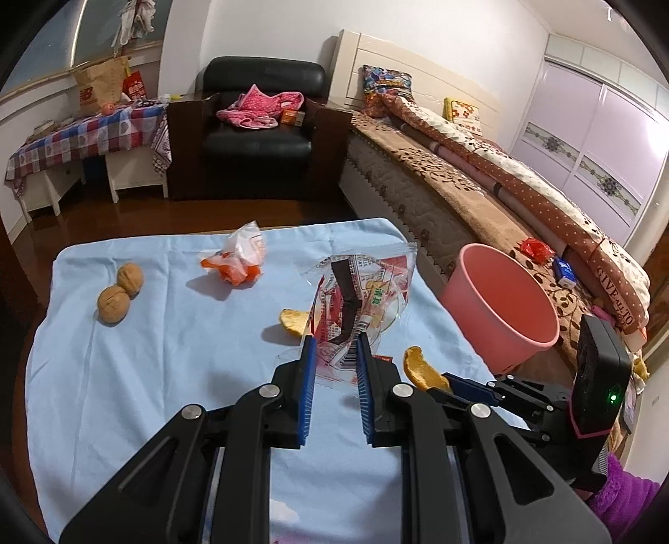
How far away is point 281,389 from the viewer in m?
0.078

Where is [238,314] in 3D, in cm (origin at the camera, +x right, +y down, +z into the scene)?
(-9.8, 3.9, 24.5)

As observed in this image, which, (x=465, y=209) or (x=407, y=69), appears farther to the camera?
(x=407, y=69)

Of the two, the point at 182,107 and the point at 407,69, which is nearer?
the point at 182,107

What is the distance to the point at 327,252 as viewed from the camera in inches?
13.17

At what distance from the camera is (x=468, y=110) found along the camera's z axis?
1.638 metres

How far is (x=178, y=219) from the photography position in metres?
1.057

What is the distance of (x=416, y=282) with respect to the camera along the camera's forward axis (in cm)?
33.5

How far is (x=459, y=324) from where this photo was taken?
33.5 cm

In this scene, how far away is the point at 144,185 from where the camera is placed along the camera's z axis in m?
1.052

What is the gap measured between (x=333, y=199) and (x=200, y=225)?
73.5 cm

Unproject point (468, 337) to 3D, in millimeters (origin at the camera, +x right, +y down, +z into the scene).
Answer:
(186, 86, 320)

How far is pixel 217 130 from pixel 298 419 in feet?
4.468

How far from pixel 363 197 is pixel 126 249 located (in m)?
1.024

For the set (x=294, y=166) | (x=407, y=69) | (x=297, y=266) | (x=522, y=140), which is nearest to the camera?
(x=297, y=266)

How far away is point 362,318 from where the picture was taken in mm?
123

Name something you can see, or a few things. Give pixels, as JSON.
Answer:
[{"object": "clear snack wrapper", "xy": [362, 293]}]

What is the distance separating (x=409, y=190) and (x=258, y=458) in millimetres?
888
